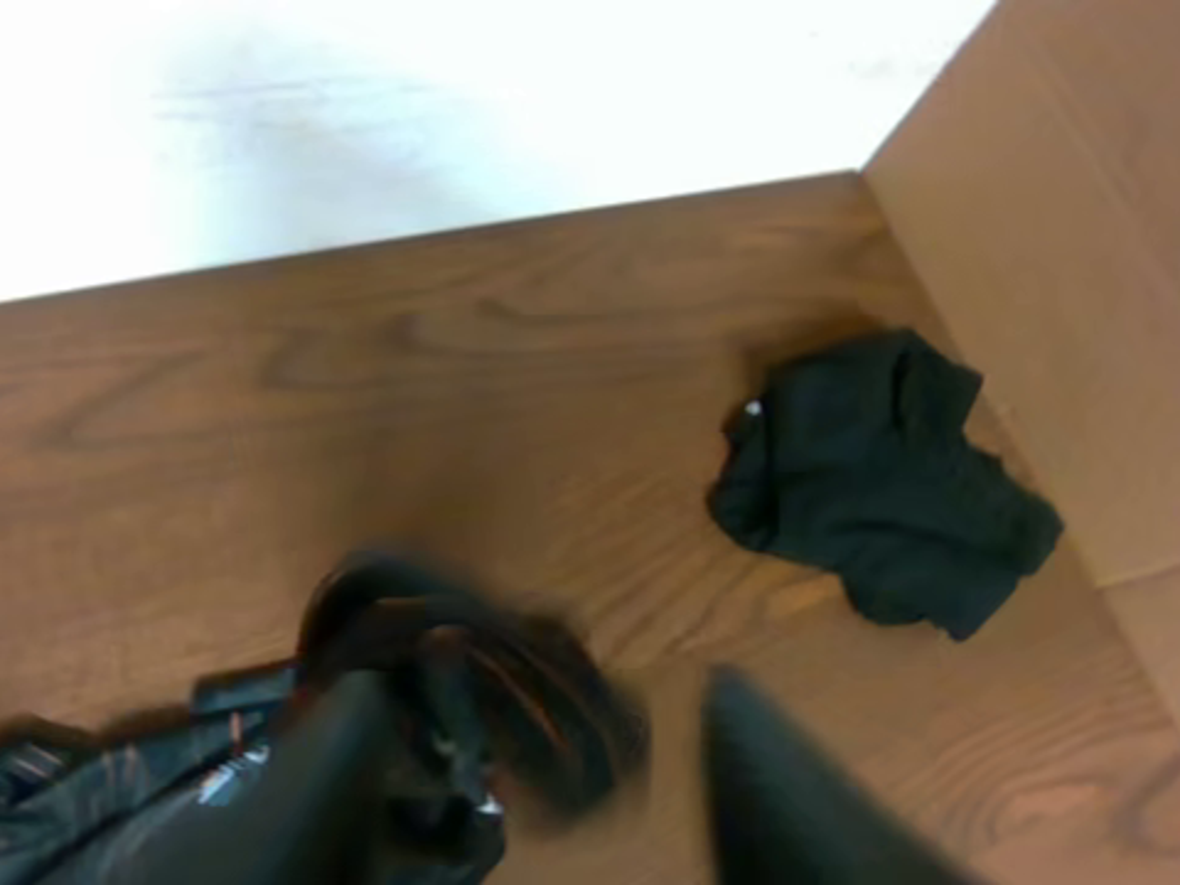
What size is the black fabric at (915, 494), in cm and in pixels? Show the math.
Actual size ≈ 21.8 cm
Endpoints: (760, 395), (1033, 570)
Apparent size = sqrt((1033 - 760)^2 + (570 - 395)^2) = 324 px
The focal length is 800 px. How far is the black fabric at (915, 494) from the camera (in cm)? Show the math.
Depth = focal length * actual size / apparent size = 800 * 21.8 / 324 = 53.8 cm
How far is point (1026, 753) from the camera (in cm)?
54.3
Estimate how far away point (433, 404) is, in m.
0.558
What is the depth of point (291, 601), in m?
0.488
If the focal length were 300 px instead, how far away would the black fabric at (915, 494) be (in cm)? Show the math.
Depth = focal length * actual size / apparent size = 300 * 21.8 / 324 = 20.2 cm
